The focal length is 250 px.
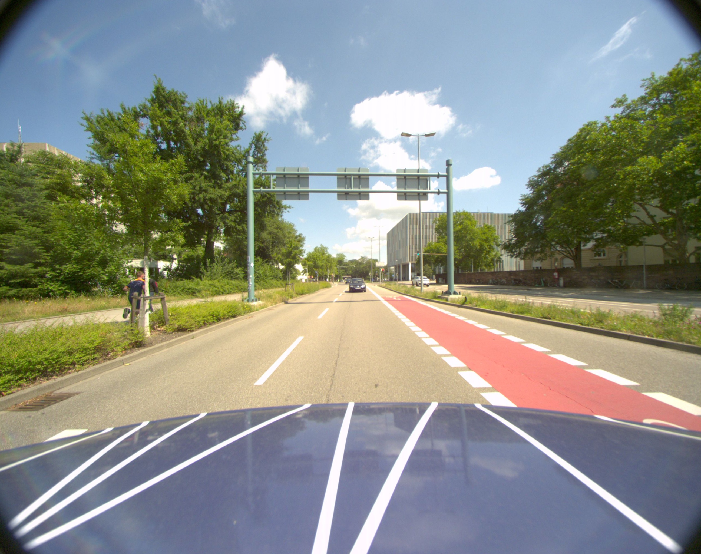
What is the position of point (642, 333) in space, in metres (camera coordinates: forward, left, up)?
(5.36, -6.34, -1.17)

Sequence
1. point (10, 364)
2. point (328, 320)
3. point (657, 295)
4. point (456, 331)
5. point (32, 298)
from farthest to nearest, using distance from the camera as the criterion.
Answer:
1. point (657, 295)
2. point (32, 298)
3. point (328, 320)
4. point (456, 331)
5. point (10, 364)

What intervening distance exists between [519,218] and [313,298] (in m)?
25.6

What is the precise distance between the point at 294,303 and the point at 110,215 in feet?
36.2

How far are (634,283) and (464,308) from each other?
81.6ft

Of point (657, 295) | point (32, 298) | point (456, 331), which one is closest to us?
point (456, 331)

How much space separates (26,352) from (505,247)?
39.1m

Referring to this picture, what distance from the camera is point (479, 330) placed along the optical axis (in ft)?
23.5

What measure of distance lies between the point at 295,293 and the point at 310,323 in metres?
12.0

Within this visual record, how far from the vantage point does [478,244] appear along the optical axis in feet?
155

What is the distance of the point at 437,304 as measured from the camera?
42.7ft

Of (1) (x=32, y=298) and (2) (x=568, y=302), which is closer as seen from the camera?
(1) (x=32, y=298)

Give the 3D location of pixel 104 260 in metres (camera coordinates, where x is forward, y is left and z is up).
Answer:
(13.24, 13.31, 1.03)

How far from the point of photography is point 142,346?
5.50 meters

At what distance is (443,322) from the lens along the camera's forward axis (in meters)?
8.42

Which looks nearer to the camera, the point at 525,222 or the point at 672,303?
the point at 672,303

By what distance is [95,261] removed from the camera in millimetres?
13351

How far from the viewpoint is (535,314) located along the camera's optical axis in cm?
854

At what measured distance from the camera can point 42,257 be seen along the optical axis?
475 inches

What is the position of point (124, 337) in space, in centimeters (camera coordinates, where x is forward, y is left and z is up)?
(525, 485, -124)

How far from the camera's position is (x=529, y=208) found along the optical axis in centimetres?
3039

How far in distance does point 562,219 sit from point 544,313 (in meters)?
20.2

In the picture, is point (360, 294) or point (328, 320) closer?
point (328, 320)
